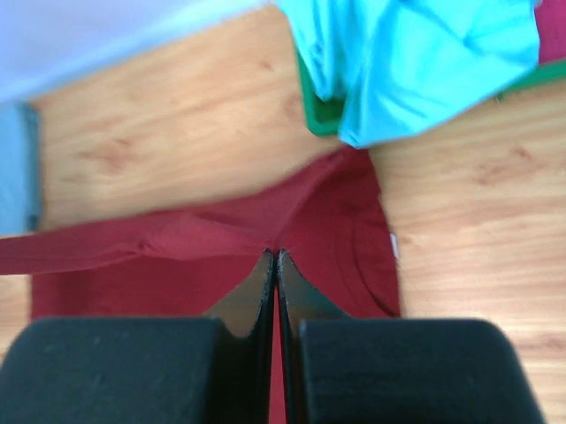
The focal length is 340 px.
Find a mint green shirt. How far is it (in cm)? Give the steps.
Position in the image: (416, 63)
Opposite edges: (309, 73), (529, 73)
Apparent size = 529 - 309 = 220 px
Physical size: about 19.6 cm
Depth = focal length * physical size / apparent size = 340 * 19.6 / 220 = 30.3 cm
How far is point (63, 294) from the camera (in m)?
0.552
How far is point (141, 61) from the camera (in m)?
0.530
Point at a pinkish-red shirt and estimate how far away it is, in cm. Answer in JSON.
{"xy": [553, 27], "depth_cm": 30.5}
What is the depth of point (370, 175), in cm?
37.3
